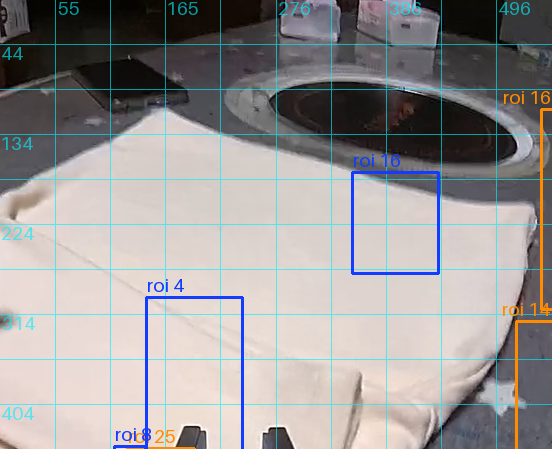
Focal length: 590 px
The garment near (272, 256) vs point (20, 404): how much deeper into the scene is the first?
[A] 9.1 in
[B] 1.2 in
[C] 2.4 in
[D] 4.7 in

D

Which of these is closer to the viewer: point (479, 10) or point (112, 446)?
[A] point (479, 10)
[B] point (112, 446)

B

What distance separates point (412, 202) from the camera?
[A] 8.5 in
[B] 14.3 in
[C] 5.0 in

B

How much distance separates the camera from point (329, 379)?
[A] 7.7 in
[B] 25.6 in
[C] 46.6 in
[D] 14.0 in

A

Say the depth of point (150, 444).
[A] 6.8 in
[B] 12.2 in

A

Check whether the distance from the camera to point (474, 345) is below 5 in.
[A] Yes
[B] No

B

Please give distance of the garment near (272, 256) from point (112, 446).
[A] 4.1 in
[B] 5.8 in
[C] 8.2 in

B

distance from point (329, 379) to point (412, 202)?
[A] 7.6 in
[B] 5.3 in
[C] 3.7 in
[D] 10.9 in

A

